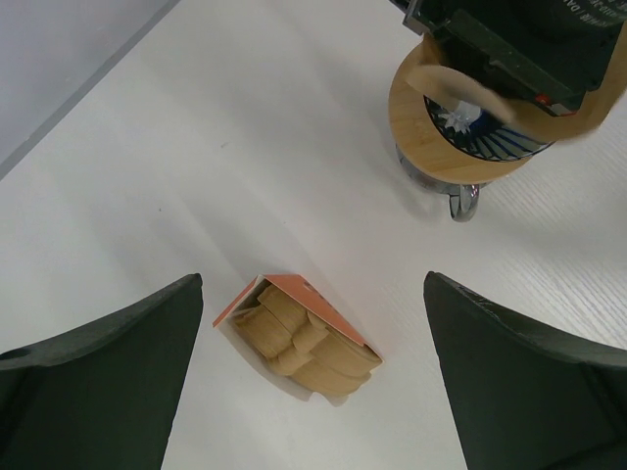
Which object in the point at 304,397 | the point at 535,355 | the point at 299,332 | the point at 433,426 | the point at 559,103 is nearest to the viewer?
the point at 535,355

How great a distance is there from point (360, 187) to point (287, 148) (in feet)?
0.299

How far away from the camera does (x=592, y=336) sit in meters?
0.349

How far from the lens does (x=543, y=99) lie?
171 mm

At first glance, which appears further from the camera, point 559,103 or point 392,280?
point 392,280

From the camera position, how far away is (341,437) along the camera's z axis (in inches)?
15.29

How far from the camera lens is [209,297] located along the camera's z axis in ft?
1.393

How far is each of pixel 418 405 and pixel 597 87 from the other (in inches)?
12.51

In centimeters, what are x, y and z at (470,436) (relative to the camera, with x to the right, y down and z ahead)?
(4.4, 5.6, 10.7)

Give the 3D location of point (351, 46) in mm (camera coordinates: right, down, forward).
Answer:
(37, -207, 410)

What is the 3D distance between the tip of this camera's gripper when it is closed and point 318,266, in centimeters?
25.4

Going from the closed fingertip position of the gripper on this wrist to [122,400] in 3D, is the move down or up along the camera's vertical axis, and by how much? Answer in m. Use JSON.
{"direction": "down", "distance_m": 0.021}

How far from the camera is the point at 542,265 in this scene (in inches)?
14.23

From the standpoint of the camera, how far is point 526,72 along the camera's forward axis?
0.153m

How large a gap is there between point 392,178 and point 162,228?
0.266 meters

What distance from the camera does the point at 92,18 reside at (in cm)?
42.9

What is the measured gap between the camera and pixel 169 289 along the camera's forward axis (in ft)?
0.409

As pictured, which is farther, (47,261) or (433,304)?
(47,261)

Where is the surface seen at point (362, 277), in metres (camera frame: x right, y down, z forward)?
(0.047, 0.041, 0.393)

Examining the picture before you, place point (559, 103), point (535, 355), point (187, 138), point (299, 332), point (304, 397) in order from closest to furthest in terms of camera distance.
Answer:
point (535, 355) < point (559, 103) < point (299, 332) < point (304, 397) < point (187, 138)

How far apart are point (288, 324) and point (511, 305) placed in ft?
0.726

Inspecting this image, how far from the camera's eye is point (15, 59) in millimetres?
413

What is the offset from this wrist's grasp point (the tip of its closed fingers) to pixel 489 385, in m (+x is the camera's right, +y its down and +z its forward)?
(0.045, 0.019, -0.054)

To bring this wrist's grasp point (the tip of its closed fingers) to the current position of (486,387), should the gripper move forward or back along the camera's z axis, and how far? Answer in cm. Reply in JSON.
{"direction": "back", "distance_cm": 5.3}

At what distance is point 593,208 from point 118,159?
0.514 m

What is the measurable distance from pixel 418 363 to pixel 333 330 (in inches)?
5.16
